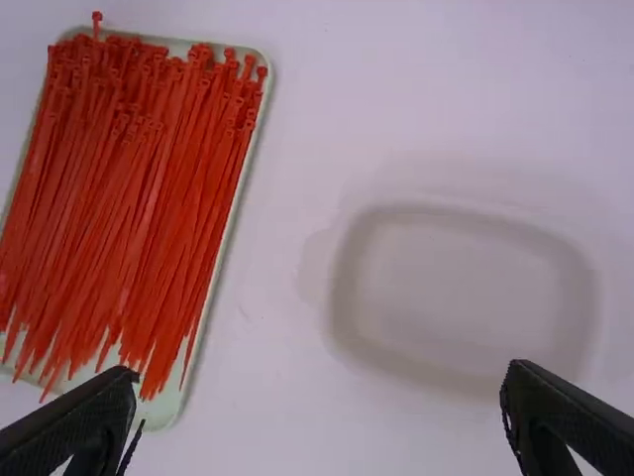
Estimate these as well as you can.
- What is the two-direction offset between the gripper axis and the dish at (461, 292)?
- 0.115 m to the right, 0.101 m down
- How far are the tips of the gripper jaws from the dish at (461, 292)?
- 0.250 m
